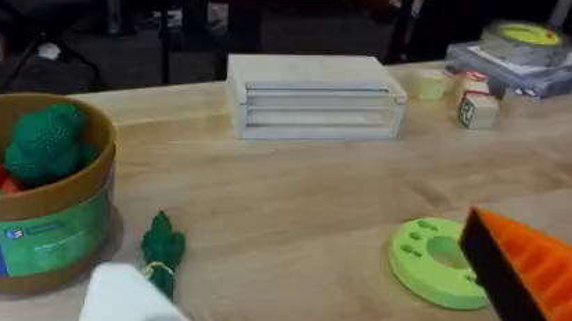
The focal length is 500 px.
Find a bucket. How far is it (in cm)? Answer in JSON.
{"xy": [22, 240], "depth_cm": 32.2}
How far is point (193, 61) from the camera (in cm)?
298.6
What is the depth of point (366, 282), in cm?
39.4
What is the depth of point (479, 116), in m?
0.591
